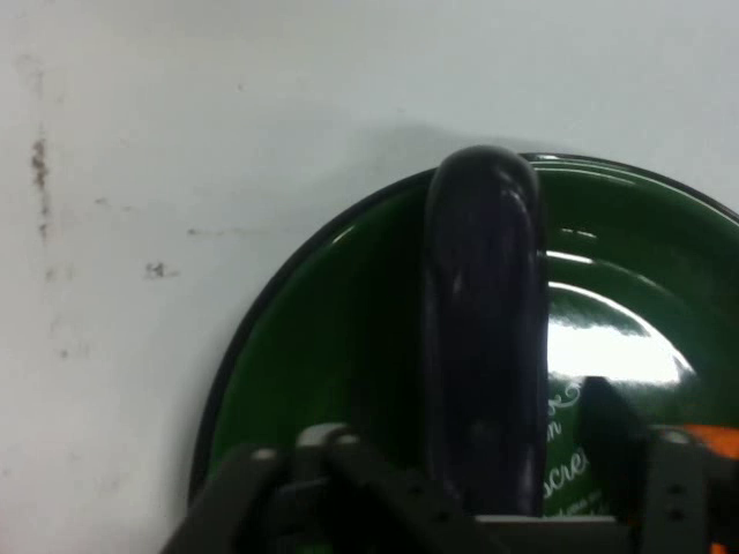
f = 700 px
- nearer to lens (the eggplant located at (486, 345) / the spot at (632, 57)): eggplant located at (486, 345)
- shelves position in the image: no shelves visible
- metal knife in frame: no
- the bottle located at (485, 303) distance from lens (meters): not visible
- the spot at (580, 339) depth (meters): 0.251
